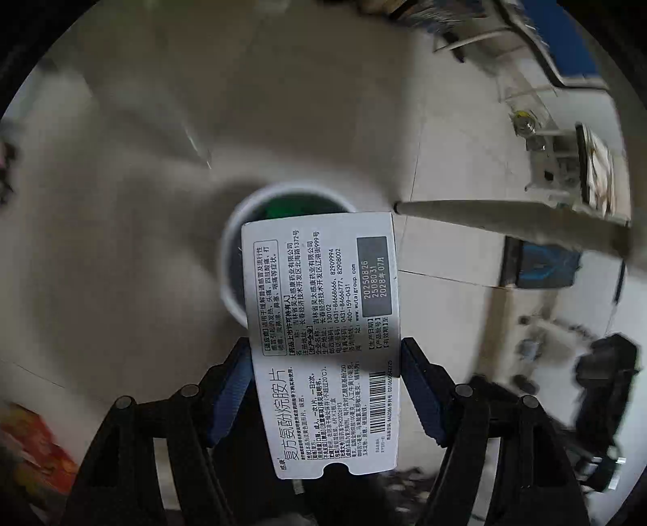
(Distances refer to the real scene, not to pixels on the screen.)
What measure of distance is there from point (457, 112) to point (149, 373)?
1421 millimetres

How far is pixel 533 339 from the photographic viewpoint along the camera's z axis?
1.31 metres

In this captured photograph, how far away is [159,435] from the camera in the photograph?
56 millimetres

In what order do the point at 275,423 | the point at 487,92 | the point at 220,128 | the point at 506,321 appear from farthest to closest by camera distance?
the point at 506,321
the point at 487,92
the point at 220,128
the point at 275,423

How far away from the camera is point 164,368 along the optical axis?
60.6 centimetres

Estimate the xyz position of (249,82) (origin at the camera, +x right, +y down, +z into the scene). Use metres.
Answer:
(-0.200, -0.507, 0.489)

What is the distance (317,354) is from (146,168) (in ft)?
2.09

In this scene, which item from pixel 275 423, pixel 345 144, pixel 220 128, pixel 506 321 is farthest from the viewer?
pixel 506 321

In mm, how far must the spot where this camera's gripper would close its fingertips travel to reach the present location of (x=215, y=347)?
632

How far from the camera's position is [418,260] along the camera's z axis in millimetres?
810

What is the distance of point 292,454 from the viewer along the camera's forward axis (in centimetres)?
11.6

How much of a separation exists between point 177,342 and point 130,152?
54.0 cm

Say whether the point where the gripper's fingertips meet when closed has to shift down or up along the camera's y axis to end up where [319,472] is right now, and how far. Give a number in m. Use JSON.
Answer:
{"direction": "down", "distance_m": 0.086}

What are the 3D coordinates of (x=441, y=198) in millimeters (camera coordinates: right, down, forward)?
(412, -268, 782)

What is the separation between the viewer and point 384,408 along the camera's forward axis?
117 millimetres

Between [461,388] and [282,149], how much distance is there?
0.64 meters

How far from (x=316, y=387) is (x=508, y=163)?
1346mm

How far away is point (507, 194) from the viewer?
0.93m

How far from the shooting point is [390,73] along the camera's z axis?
0.60 metres

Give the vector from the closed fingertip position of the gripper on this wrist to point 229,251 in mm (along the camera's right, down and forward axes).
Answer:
(-161, -74, 268)

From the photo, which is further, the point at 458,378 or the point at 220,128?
the point at 458,378

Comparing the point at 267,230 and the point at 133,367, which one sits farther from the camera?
the point at 133,367

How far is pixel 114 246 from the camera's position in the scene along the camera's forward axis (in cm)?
47.7

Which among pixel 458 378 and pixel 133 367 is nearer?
pixel 133 367

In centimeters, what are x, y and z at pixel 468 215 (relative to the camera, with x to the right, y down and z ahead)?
(30.4, -12.6, 45.7)

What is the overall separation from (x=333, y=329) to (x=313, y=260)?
35 mm

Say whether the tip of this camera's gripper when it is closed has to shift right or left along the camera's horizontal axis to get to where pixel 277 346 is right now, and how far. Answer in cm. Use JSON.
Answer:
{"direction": "left", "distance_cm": 2.3}
